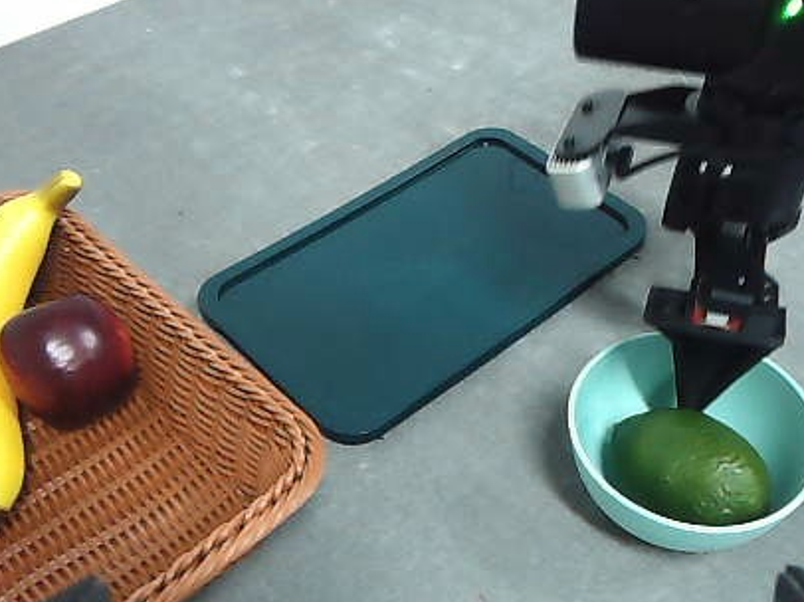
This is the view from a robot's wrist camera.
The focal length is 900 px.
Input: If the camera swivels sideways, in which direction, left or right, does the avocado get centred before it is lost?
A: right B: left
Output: A: right
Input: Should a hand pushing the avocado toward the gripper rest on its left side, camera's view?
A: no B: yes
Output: A: no
